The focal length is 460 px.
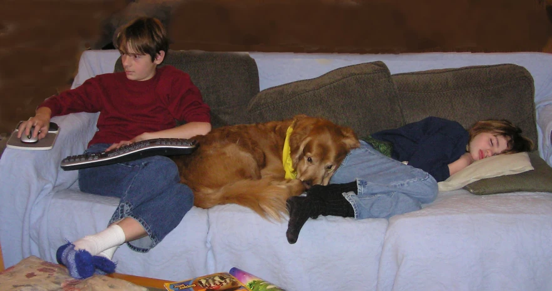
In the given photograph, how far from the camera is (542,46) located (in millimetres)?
3104

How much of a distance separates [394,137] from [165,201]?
1176 mm

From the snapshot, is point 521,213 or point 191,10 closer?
point 521,213

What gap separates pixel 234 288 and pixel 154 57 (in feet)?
4.32

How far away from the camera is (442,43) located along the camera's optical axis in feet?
10.1

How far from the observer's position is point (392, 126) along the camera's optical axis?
2.39 metres

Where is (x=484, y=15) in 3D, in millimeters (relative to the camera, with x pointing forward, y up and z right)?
(3012, 855, 1377)

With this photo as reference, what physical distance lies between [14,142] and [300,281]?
4.28 feet

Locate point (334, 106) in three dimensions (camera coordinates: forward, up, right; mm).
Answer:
(2346, 198, 302)

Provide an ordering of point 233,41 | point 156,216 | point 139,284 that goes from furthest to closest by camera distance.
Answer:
point 233,41 > point 156,216 > point 139,284

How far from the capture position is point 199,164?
6.59 ft

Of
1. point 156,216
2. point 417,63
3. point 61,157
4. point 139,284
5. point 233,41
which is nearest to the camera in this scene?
point 139,284

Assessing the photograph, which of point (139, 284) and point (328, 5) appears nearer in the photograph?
point (139, 284)

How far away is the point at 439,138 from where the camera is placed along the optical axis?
219 centimetres

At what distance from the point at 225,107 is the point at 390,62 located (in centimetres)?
98

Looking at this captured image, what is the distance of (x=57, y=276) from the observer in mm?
1306

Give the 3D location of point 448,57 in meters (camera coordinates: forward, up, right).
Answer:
(2.63, 0.51, 1.00)

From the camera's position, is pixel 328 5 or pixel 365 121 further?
pixel 328 5

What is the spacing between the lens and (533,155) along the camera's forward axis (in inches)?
87.0

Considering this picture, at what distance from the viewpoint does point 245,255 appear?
1820 millimetres

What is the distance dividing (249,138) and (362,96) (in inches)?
25.4

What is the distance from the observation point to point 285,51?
121 inches

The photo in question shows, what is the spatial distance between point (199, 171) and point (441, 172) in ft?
3.71
